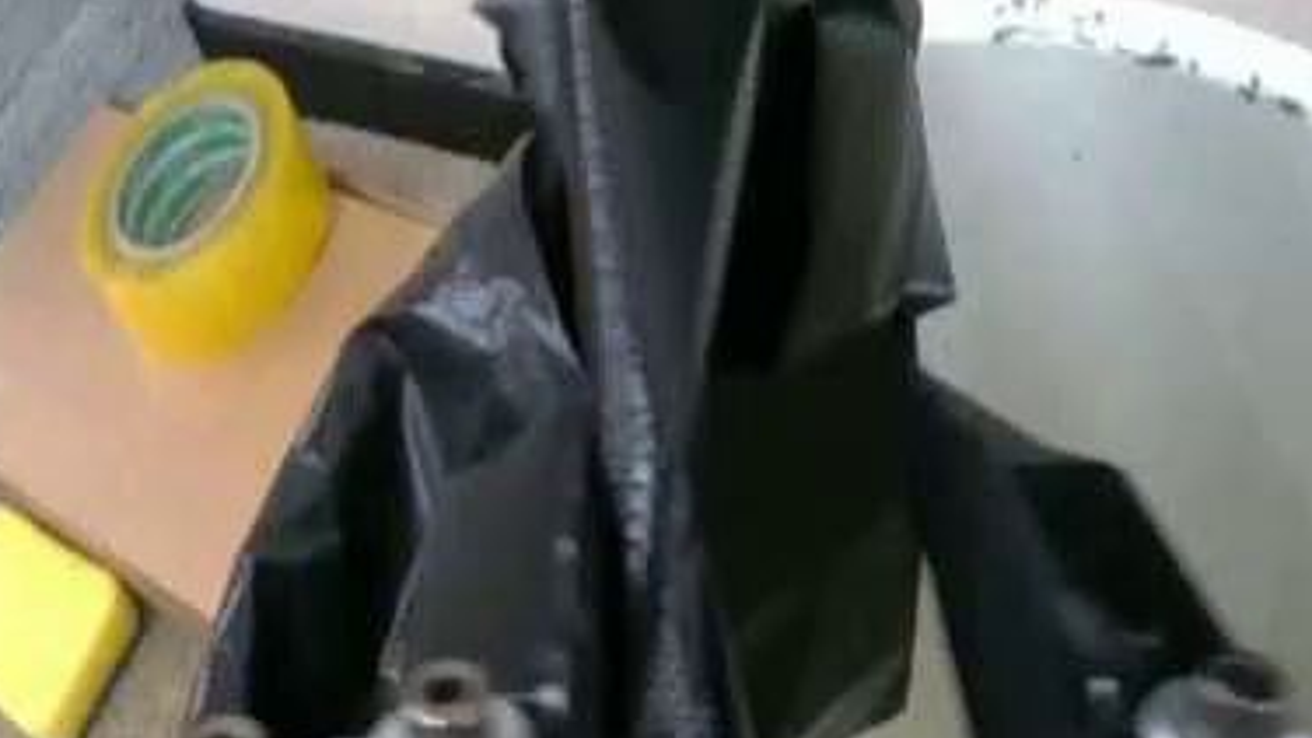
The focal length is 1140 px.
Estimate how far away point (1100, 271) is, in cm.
24.5
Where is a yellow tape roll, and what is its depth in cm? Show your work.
Pixel: (208, 211)
Opposite edges: (136, 118), (282, 305)
Span in pixels = sqrt((282 - 136)^2 + (305 - 118)^2) = 237 px
True span: about 12.9 cm
Distance = focal length * true span / span in pixels = 1140 * 12.9 / 237 = 62.1 cm
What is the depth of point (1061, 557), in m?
0.107
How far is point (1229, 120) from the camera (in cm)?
20.9
